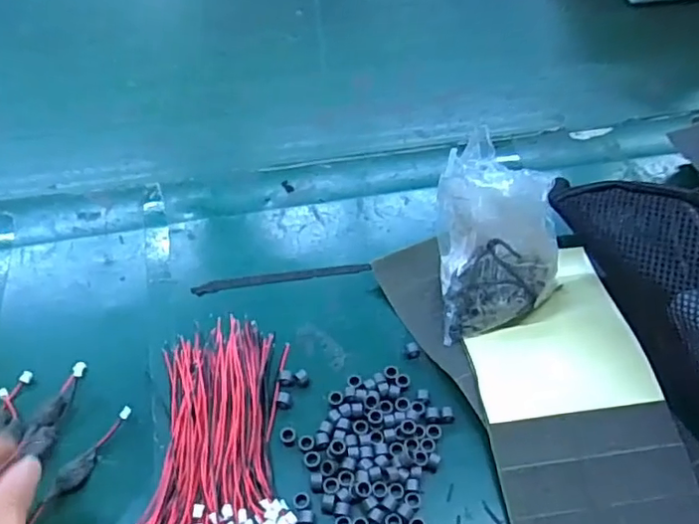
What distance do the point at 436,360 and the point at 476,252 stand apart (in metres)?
0.081

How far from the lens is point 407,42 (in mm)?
700

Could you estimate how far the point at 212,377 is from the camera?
392 millimetres

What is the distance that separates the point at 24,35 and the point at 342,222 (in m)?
0.412

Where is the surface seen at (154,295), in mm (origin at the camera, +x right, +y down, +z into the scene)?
(-148, 27, 455)

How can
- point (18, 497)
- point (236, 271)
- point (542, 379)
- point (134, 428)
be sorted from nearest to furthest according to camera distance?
point (18, 497) → point (134, 428) → point (542, 379) → point (236, 271)

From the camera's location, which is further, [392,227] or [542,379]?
[392,227]

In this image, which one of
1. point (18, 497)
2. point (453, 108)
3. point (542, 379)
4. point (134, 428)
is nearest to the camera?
point (18, 497)

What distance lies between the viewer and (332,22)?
0.696 meters

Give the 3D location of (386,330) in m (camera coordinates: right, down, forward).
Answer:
(0.027, 0.051, 0.432)

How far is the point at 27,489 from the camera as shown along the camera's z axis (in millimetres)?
297

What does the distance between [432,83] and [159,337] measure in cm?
39.5

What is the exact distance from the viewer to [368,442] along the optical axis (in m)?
0.371

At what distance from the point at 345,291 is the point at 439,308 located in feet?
0.240

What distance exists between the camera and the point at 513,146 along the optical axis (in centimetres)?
56.3

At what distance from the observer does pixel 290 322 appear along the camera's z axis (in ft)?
1.436

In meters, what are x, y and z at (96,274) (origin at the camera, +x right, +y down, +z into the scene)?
(-0.196, 0.011, 0.466)

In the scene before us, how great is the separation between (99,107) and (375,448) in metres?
0.429

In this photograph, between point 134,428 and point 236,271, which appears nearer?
point 134,428

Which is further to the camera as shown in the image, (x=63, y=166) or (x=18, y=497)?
(x=63, y=166)

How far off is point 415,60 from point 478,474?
1.556ft

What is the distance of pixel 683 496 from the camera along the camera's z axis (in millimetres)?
348

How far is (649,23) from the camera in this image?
74.7 centimetres
